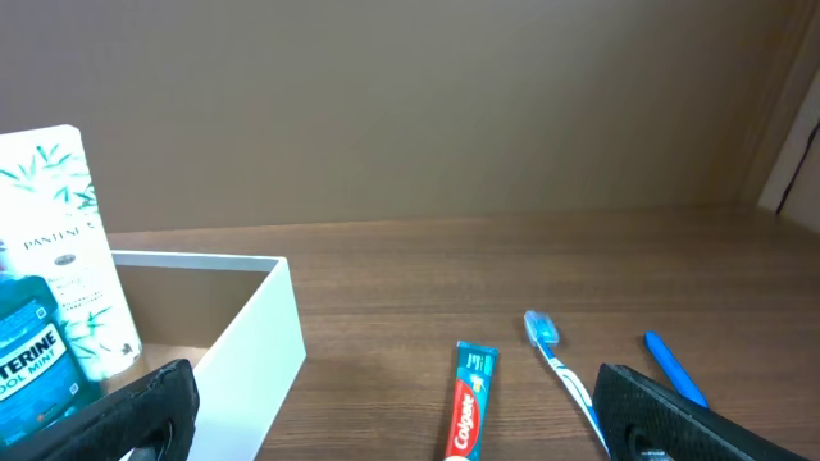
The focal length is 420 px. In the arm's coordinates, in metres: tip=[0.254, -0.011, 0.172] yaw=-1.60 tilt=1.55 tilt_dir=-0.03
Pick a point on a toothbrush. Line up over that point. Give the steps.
Toothbrush: pixel (542, 332)
Spot straight below the gripper: below the picture
Offset right in the picture ≈ 0.113 m
Offset up in the picture ≈ 0.226 m
Picture right, in the arm's axes = (cos(yaw), sin(yaw)) = (cos(-1.60), sin(-1.60)) = (-0.029, -1.000)
Picture up, in the arm's axes = (-sin(yaw), cos(yaw)) = (1.000, -0.029)
Move = offset right * picture right + offset up * picture up = 0.113 * (-0.029, -1.000) + 0.226 * (1.000, -0.029) = (0.223, -0.120) m
Target = tip + move = (0.254, -0.011) + (0.223, -0.120) = (0.477, -0.131) m
Length of the move = sqrt(0.223^2 + (-0.120)^2) = 0.253 m
Lined up to begin with (within 0.02 m)? 0.253 >= 0.02, so no
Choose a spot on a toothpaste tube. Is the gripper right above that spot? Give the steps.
Toothpaste tube: pixel (477, 356)
Spot straight below the gripper: below the picture
Offset right in the picture ≈ 0.051 m
Offset up in the picture ≈ 0.198 m
Picture right, in the arm's axes = (cos(yaw), sin(yaw)) = (cos(-1.60), sin(-1.60)) = (-0.029, -1.000)
Picture up, in the arm's axes = (-sin(yaw), cos(yaw)) = (1.000, -0.029)
Move = offset right * picture right + offset up * picture up = 0.051 * (-0.029, -1.000) + 0.198 * (1.000, -0.029) = (0.197, -0.057) m
Target = tip + move = (0.254, -0.011) + (0.197, -0.057) = (0.451, -0.068) m
Length of the move = sqrt(0.197^2 + (-0.057)^2) = 0.205 m
Lined up (within 0.02 m)? 0.205 >= 0.02, so no
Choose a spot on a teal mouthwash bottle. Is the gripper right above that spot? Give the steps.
Teal mouthwash bottle: pixel (46, 391)
Spot straight below the gripper: below the picture
Offset right in the picture ≈ -0.236 m
Offset up in the picture ≈ 0.120 m
Picture right, in the arm's axes = (cos(yaw), sin(yaw)) = (cos(-1.60), sin(-1.60)) = (-0.029, -1.000)
Picture up, in the arm's axes = (-sin(yaw), cos(yaw)) = (1.000, -0.029)
Move = offset right * picture right + offset up * picture up = -0.236 * (-0.029, -1.000) + 0.120 * (1.000, -0.029) = (0.127, 0.233) m
Target = tip + move = (0.254, -0.011) + (0.127, 0.233) = (0.381, 0.222) m
Length of the move = sqrt(0.127^2 + 0.233^2) = 0.265 m
Lined up (within 0.02 m)? 0.265 >= 0.02, so no
